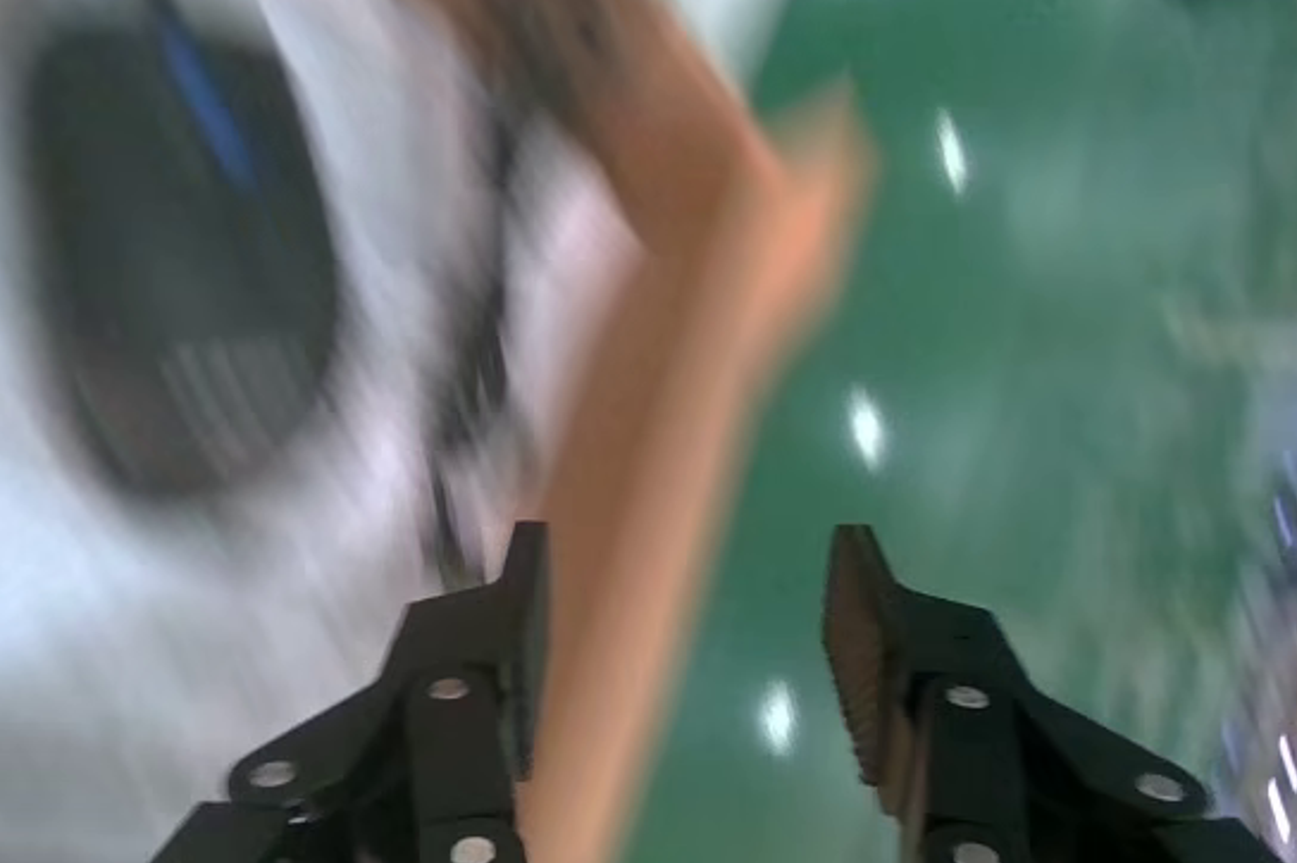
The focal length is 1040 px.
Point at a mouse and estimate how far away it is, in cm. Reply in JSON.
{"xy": [184, 234], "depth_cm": 20.2}
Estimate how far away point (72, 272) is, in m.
0.189
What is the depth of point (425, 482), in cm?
25.3
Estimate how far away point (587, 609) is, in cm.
27.1
